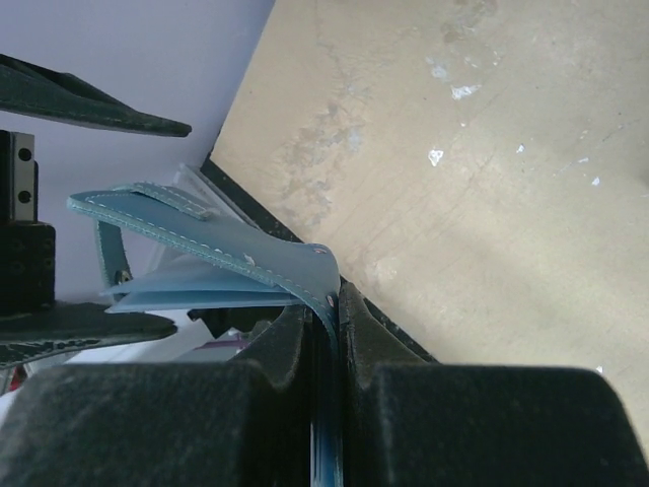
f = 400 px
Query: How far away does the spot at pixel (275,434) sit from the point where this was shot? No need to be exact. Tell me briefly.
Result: Looking through the camera, the spot at pixel (275,434) is about 5 cm away.
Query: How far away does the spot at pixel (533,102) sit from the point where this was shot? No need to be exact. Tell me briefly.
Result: Looking through the camera, the spot at pixel (533,102) is about 37 cm away.
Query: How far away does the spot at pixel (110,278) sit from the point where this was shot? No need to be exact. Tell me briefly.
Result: Looking through the camera, the spot at pixel (110,278) is about 15 cm away.
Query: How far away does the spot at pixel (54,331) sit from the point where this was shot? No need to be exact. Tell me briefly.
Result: Looking through the camera, the spot at pixel (54,331) is about 16 cm away.
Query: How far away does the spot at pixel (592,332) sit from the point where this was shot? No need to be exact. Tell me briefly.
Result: Looking through the camera, the spot at pixel (592,332) is about 35 cm away.
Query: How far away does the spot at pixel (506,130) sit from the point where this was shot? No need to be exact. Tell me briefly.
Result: Looking through the camera, the spot at pixel (506,130) is about 39 cm away.
